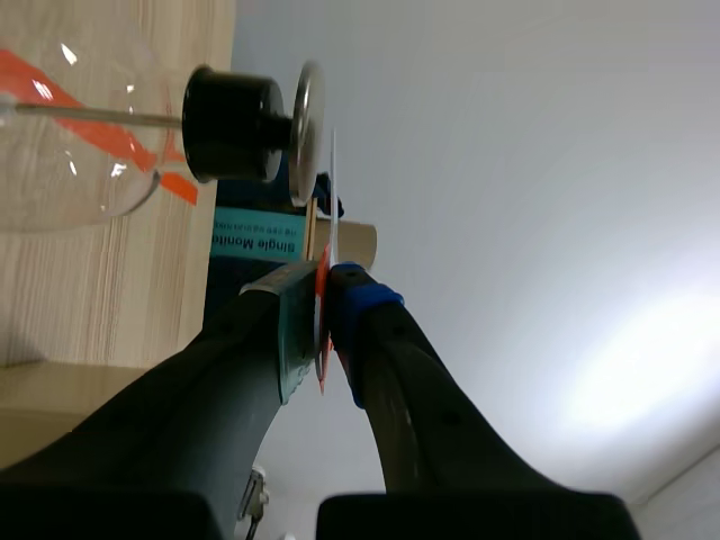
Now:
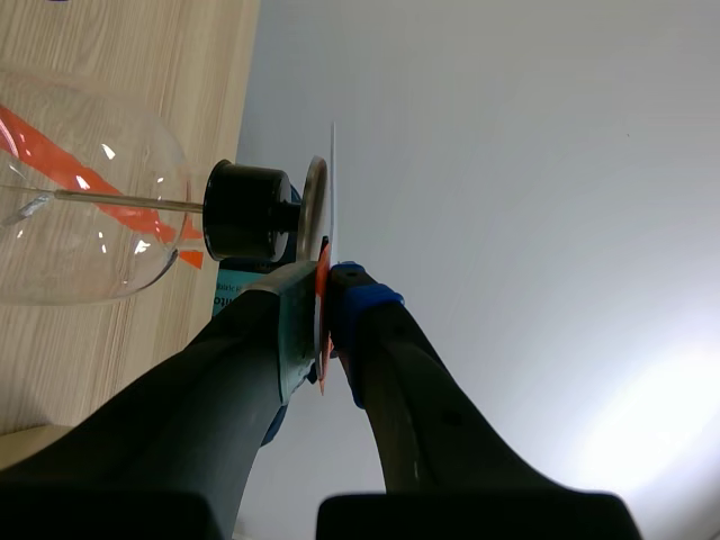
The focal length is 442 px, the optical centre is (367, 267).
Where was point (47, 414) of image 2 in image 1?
[41, 350]
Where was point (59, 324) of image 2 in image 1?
[42, 256]
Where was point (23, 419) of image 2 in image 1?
[15, 354]
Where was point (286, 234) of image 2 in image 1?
[278, 153]
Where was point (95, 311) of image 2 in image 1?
[81, 241]
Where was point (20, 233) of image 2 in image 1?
out of view
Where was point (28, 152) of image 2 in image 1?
out of view
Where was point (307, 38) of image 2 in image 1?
out of view
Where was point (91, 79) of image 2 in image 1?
out of view
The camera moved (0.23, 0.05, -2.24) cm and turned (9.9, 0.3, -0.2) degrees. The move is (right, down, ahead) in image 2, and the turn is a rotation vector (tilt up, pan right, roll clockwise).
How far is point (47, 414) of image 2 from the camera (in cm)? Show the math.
In image 1: (41, 350)
Lens distortion: small
Without the rotation = (41, 350) rotated by (-9.9, -0.3, 0.2) degrees = (21, 432)
Shift in x = 21 − 47 = -26 px
Pixels from centre = 21 − 367 = -346 px
Depth = (focal length × move right − pixels from centre × move ahead) ÷ shift = (442 × 0.23 − (-346) × (-2.24)) ÷ (-26) = (101.66 − 775.04) ÷ (-26) = -673.38 ÷ (-26) = 25.9 cm
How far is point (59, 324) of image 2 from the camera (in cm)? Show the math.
In image 1: (42, 256)
Lens distortion: small
Without the rotation = (42, 256) rotated by (-9.9, -0.3, 0.2) degrees = (35, 332)
Shift in x = 35 − 59 = -24 px
Pixels from centre = 35 − 367 = -332 px
Depth = (focal length × move right − pixels from centre × move ahead) ÷ shift = (442 × 0.23 − (-332) × (-2.24)) ÷ (-24) = (101.66 − 743.68) ÷ (-24) = -642.02 ÷ (-24) = 26.8 cm
